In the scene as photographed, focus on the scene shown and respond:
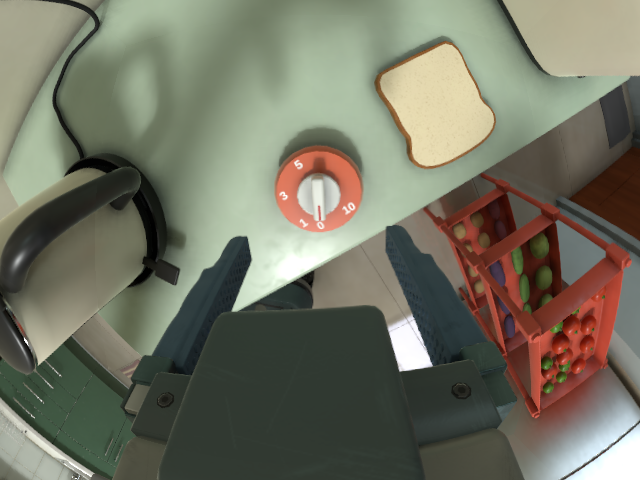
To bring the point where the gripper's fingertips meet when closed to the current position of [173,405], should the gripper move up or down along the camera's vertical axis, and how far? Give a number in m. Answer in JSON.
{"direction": "down", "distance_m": 0.036}

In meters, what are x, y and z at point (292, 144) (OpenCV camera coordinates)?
(-0.027, -0.095, 0.275)

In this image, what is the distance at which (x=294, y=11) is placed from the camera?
216 millimetres

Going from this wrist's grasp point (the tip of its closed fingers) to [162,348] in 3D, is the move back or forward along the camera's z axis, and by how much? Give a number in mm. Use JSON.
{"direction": "back", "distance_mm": 87}

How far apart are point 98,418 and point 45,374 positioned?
1.720ft

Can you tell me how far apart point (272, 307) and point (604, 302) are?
117.7cm

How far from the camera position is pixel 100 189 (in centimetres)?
16.3

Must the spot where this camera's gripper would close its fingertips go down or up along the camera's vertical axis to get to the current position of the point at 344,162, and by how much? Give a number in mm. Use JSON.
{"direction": "up", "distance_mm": 72}

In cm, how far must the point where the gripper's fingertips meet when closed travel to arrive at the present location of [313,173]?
11.0

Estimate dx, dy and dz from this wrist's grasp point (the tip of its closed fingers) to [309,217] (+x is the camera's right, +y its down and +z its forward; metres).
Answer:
(-0.008, -0.024, 0.108)

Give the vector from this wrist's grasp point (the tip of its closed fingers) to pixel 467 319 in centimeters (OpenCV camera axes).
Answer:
(5.1, 2.5, -8.4)

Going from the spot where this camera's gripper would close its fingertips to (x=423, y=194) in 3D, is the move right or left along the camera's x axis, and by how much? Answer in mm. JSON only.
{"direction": "right", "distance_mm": 115}

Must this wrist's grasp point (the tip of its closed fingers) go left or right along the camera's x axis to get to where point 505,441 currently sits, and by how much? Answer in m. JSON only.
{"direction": "right", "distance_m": 0.037}

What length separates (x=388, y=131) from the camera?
269 mm

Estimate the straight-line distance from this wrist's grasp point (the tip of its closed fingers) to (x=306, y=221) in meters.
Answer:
0.112

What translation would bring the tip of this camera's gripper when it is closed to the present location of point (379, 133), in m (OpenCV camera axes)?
(0.061, -0.109, 0.101)

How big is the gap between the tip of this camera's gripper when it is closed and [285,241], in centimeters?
15.7

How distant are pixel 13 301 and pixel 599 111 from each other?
209.9 cm

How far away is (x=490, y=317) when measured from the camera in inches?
46.64

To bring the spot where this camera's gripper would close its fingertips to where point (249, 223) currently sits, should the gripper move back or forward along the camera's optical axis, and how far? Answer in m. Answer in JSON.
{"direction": "forward", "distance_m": 0.143}
